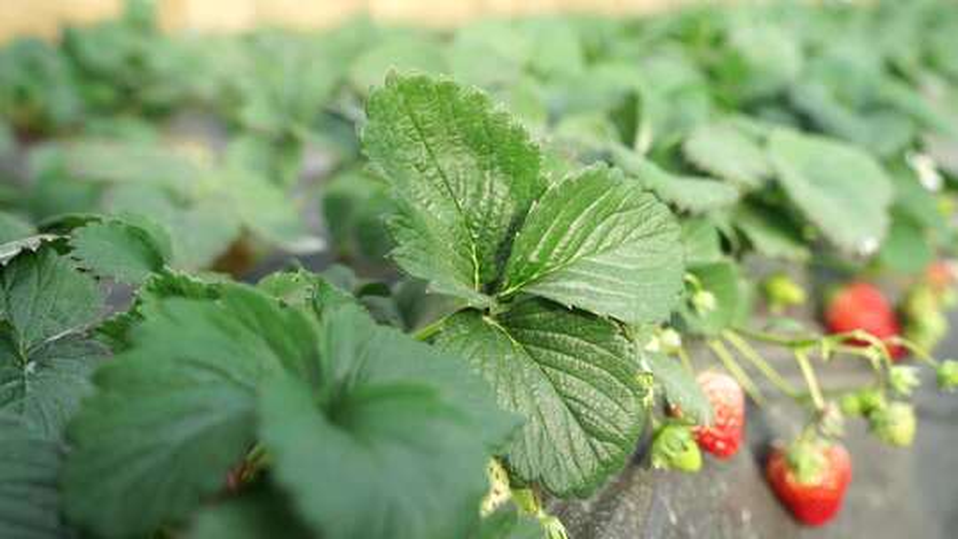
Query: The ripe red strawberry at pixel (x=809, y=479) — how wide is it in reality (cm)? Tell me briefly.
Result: The ripe red strawberry at pixel (x=809, y=479) measures 3.2 centimetres across.
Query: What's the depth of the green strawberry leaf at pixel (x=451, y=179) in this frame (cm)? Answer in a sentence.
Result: The depth of the green strawberry leaf at pixel (x=451, y=179) is 44.6 centimetres.
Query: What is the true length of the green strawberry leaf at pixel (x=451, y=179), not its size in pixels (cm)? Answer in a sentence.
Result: Taking its longest dimension, the green strawberry leaf at pixel (x=451, y=179) measures about 7.3 centimetres.
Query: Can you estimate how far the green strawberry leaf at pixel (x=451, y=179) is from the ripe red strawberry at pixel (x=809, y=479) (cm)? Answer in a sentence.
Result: Going straight from the ripe red strawberry at pixel (x=809, y=479) to the green strawberry leaf at pixel (x=451, y=179) covers 20.6 centimetres.
